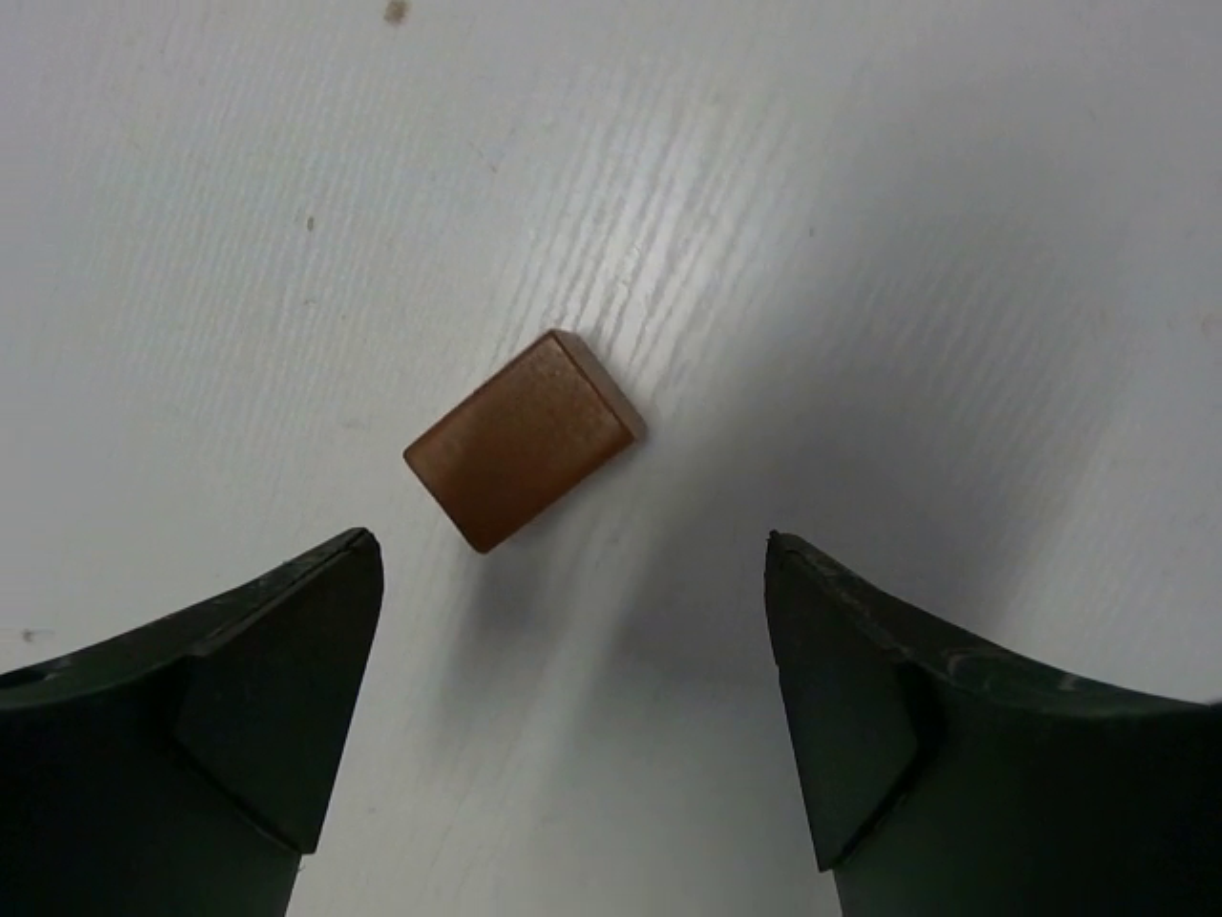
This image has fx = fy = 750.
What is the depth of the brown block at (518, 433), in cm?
16.4
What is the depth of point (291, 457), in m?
0.201
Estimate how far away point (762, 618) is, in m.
0.189
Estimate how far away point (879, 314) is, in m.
0.174
